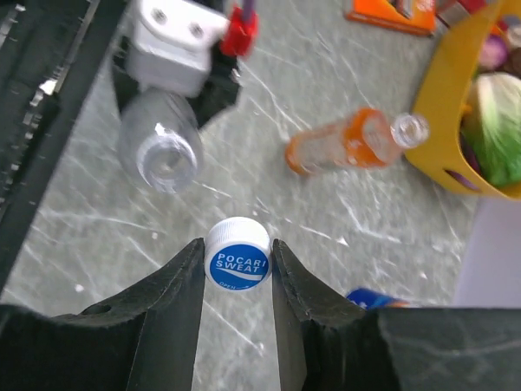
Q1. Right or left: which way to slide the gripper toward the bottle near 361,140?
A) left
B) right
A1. B

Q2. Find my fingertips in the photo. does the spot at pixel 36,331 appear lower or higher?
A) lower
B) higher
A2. A

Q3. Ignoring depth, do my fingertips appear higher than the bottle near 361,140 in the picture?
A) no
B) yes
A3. A

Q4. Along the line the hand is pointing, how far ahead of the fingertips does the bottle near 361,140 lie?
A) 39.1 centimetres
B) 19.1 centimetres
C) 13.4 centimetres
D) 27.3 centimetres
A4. B

